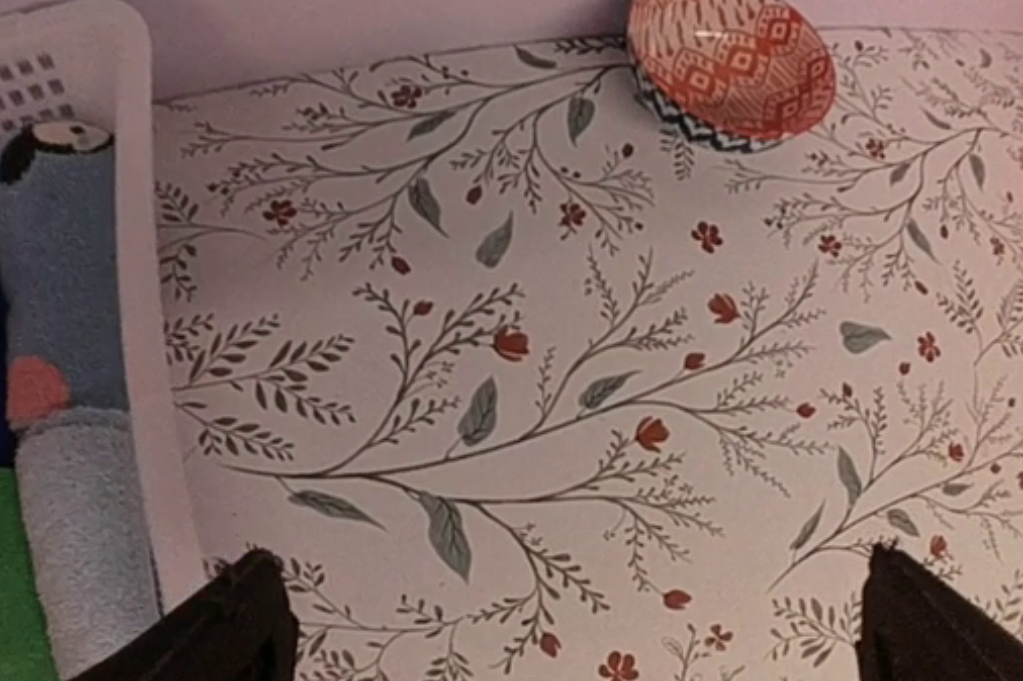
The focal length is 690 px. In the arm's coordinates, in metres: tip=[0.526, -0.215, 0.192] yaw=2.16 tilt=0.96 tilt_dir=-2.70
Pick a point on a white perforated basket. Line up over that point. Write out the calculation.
White perforated basket: at (11, 71)
Where the gripper would land: (482, 593)
Offset right in the image ≈ -0.215 m
Offset up in the image ≈ 0.164 m
Image right, in the arm's axes = (cos(yaw), sin(yaw)) = (cos(2.16), sin(2.16)) = (-0.556, 0.831)
Image up, in the arm's axes = (-sin(yaw), cos(yaw)) = (-0.831, -0.556)
Move = offset right × image right + offset up × image up = -0.215 × (-0.556, 0.831) + 0.164 × (-0.831, -0.556) = (-0.017, -0.270) m
Target = tip + move = (0.526, -0.215) + (-0.017, -0.270) = (0.509, -0.485) m
Length of the move = √((-0.017)² + (-0.270)²) = 0.271 m
Lined up already (within 0.02 m)? 0.271 ≥ 0.02, so no
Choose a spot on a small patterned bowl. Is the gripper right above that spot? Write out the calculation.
Small patterned bowl: at (734, 71)
Where the gripper would land: (482, 593)
Offset right in the image ≈ 0.130 m
Offset up in the image ≈ 0.280 m
Image right, in the arm's axes = (cos(yaw), sin(yaw)) = (cos(2.16), sin(2.16)) = (-0.556, 0.831)
Image up, in the arm's axes = (-sin(yaw), cos(yaw)) = (-0.831, -0.556)
Move = offset right × image right + offset up × image up = 0.130 × (-0.556, 0.831) + 0.280 × (-0.831, -0.556) = (-0.305, -0.048) m
Target = tip + move = (0.526, -0.215) + (-0.305, -0.048) = (0.221, -0.263) m
Length of the move = √((-0.305)² + (-0.048)²) = 0.309 m
Lined up (within 0.02 m)? 0.309 ≥ 0.02, so no
